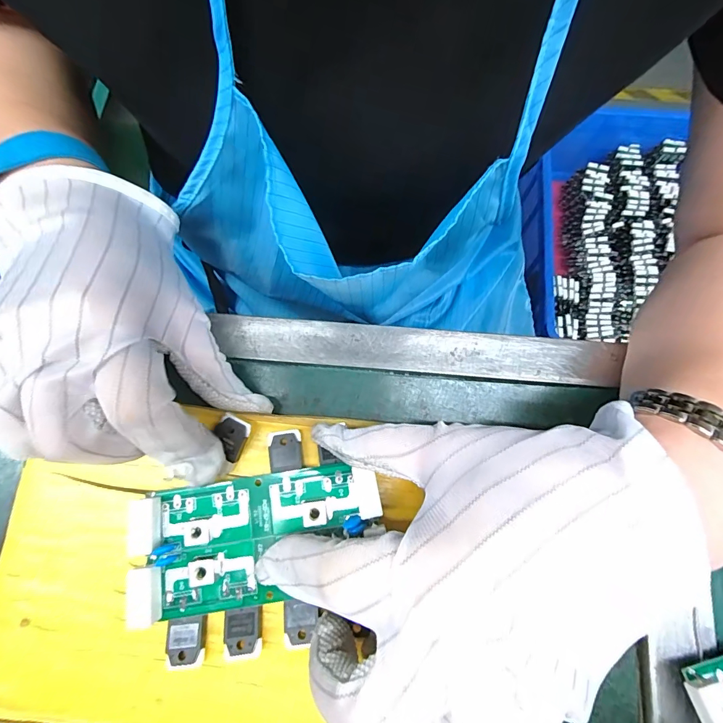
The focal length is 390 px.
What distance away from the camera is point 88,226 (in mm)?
168

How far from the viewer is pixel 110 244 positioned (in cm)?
16.3

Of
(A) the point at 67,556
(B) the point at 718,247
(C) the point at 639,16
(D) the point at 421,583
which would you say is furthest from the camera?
(B) the point at 718,247

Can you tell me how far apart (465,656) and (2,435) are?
17.7cm

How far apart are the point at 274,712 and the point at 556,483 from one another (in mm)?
152

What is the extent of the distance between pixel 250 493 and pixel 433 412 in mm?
100

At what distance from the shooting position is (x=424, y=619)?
0.376ft

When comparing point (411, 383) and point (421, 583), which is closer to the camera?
point (421, 583)

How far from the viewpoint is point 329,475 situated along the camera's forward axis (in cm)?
17.9

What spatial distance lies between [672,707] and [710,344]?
0.157 metres

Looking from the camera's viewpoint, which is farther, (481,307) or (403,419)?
(481,307)

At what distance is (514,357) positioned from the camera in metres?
0.206

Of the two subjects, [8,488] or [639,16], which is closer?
[639,16]

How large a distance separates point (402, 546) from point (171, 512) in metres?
0.112

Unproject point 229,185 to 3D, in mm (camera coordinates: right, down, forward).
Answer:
(-68, -91, 201)

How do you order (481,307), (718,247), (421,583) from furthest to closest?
1. (481,307)
2. (718,247)
3. (421,583)

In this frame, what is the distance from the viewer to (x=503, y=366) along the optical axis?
206 mm

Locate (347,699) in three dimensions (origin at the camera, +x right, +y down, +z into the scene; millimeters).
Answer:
(-4, 103, 118)

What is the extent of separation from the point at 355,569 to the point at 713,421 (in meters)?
0.129

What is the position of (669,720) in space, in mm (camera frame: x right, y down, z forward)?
(133, 155, 167)

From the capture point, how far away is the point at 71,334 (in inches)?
5.46

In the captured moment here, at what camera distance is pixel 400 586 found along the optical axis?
0.388 ft

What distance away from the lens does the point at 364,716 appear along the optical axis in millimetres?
114
